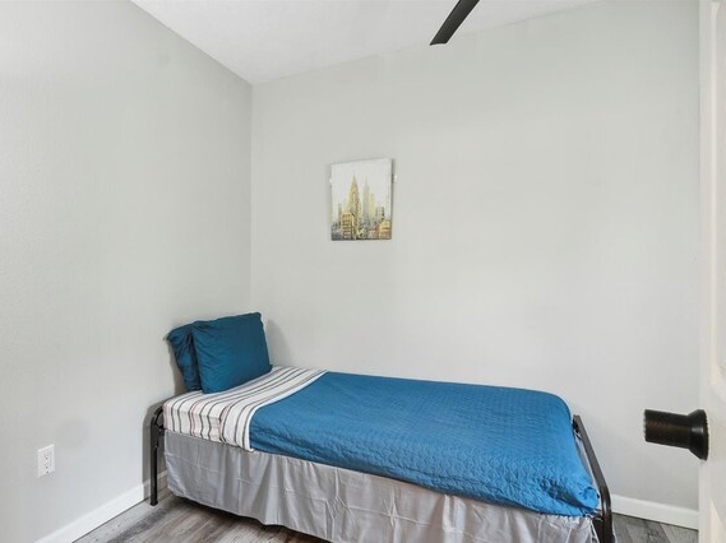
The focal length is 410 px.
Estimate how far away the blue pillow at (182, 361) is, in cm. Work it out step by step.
Edges: (180, 325), (187, 392)
Actual span ≈ 37.8 cm
Span in the image = sqrt((187 - 180)^2 + (392 - 325)^2) = 67 px
Distance = focal length * actual span / span in the image = 410 * 37.8 / 67 = 231.3 cm
